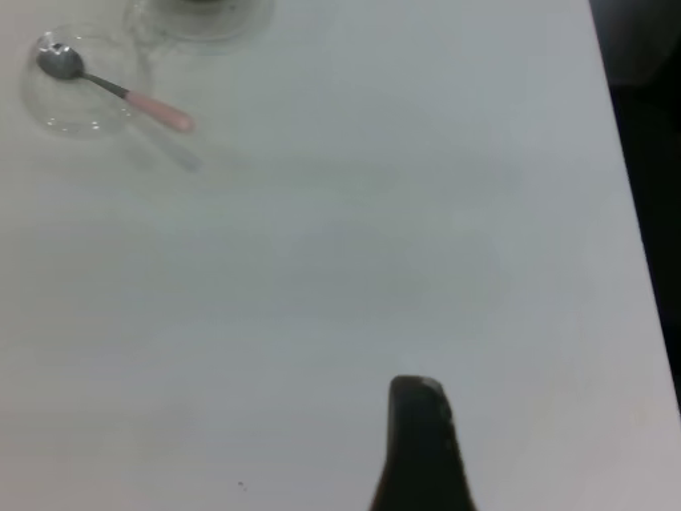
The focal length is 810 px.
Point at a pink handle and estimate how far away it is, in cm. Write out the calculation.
Pixel: (172, 117)
Edges: (126, 94), (193, 128)
Size in pixels = √((193 − 126)² + (128 − 94)²) = 75 px
Real size ≈ 5.3 cm
Distance = focal length × real size ÷ size in pixels = 810 × 5.3 ÷ 75 = 57.2 cm
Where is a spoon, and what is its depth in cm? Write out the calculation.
Pixel: (59, 59)
Edges: (38, 52), (192, 119)
Size in pixels = √((192 − 38)² + (119 − 52)²) = 168 px
Real size ≈ 11.7 cm
Distance = focal length × real size ÷ size in pixels = 810 × 11.7 ÷ 168 = 56.4 cm
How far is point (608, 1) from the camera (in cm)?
107.1
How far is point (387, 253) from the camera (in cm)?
50.0
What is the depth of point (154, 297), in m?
0.480
